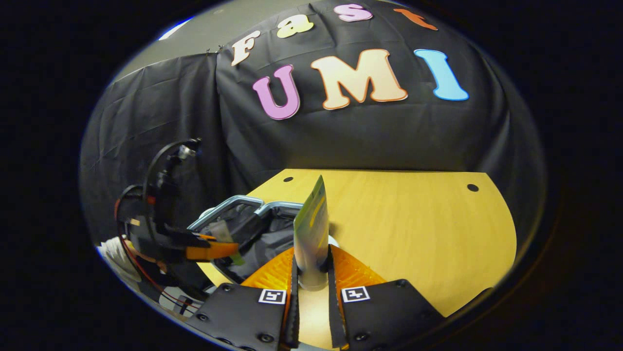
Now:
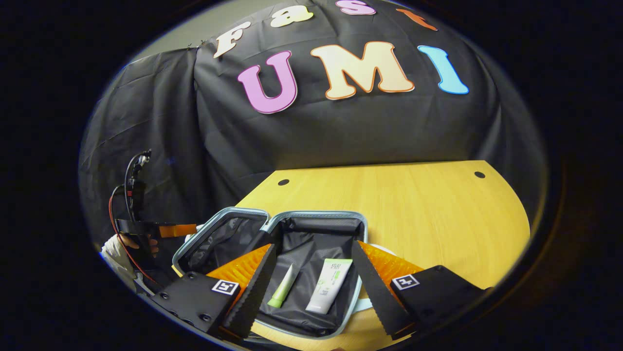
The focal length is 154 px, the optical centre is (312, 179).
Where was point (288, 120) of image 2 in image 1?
[294, 126]
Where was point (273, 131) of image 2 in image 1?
[282, 135]
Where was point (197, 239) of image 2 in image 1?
[208, 218]
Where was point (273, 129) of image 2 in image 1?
[282, 133]
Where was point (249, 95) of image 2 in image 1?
[262, 102]
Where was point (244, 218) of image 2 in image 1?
[247, 205]
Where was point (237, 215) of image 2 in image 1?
[243, 202]
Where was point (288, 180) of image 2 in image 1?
[292, 178]
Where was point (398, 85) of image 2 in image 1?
[390, 94]
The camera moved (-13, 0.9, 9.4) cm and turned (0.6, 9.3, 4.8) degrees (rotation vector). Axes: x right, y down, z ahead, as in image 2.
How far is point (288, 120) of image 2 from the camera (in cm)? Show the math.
Match in image 1: (294, 126)
Lens distortion: too large to triangulate
Estimated depth ≈ 62.9 cm
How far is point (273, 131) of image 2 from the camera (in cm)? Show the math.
Match in image 1: (282, 135)
Lens distortion: too large to triangulate
Estimated depth ≈ 67.8 cm
